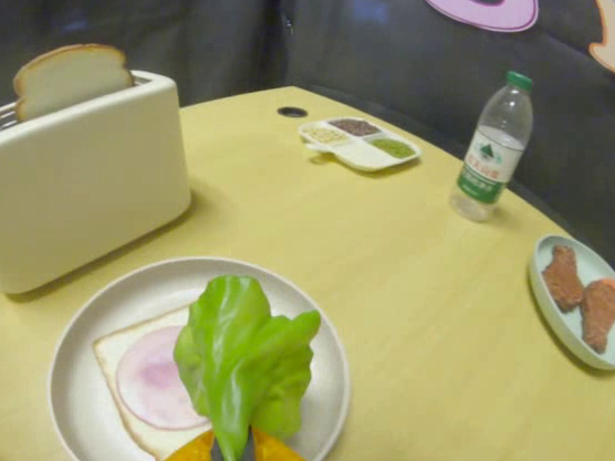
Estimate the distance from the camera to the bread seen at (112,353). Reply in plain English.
Depth: 201 mm.
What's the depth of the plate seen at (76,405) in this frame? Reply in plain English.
That's 174 mm.
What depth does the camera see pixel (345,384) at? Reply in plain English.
Roughly 215 mm from the viewpoint.
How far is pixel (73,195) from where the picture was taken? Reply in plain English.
I'd estimate 241 mm.
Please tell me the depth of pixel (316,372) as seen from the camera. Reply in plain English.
The depth is 236 mm.
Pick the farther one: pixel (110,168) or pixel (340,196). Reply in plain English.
I think pixel (340,196).
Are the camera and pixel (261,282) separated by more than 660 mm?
Nope.
